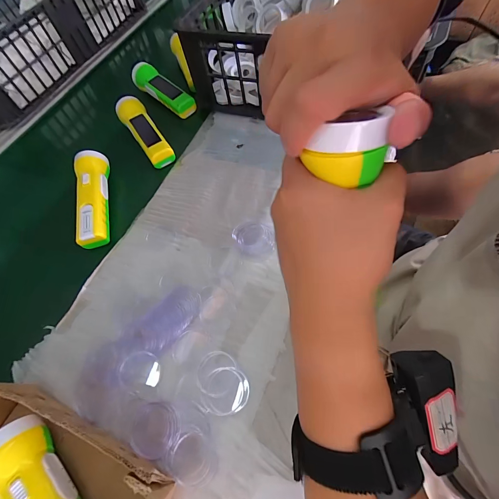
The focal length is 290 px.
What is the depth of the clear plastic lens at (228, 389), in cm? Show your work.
Opposite edges: (225, 367), (225, 416)
True size ≈ 5.1 cm
Apparent size = 416 - 367 = 49 px
Depth = focal length * true size / apparent size = 290 * 5.1 / 49 = 30.2 cm
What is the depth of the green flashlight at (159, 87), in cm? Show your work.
Opposite edges: (133, 67), (193, 114)
True size ≈ 15.4 cm
Apparent size = sqrt((193 - 133)^2 + (114 - 67)^2) = 76 px
Depth = focal length * true size / apparent size = 290 * 15.4 / 76 = 58.8 cm
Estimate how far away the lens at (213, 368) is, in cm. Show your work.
Opposite edges: (227, 353), (200, 389)
True size ≈ 4.8 cm
Apparent size = sqrt((227 - 200)^2 + (389 - 353)^2) = 45 px
Depth = focal length * true size / apparent size = 290 * 4.8 / 45 = 30.9 cm
